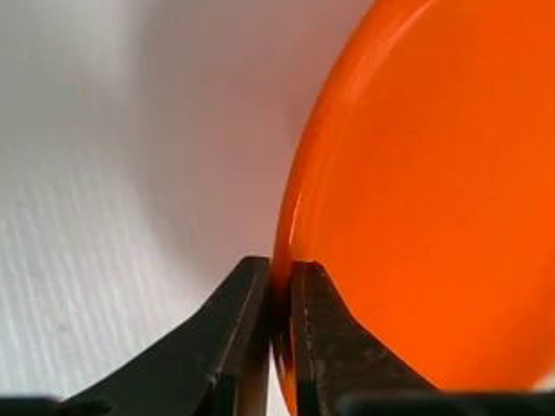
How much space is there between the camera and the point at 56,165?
0.553 feet

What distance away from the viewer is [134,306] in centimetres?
18.8

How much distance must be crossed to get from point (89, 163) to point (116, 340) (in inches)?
1.94

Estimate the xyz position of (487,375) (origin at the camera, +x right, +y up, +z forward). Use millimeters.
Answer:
(61, -48, 202)

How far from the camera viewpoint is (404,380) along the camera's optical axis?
0.272 feet

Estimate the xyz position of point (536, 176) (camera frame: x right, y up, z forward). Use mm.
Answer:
(74, 9, 200)

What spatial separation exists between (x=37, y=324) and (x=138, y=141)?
0.053 metres

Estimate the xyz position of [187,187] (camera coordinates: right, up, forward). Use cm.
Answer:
(-2.3, 0.5, 18.1)

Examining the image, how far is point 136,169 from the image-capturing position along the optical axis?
175 mm

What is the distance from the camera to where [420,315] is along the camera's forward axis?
18.2cm

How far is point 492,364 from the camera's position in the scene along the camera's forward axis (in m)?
0.203

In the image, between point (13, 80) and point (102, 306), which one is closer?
point (13, 80)

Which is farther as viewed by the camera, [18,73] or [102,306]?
[102,306]

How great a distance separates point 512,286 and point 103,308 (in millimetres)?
116

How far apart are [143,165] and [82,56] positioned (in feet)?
0.097

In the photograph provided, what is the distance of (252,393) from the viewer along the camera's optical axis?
0.105 m

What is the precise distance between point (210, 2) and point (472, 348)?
11.7cm

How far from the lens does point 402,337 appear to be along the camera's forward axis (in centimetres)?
17.8

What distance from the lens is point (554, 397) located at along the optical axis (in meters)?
0.034
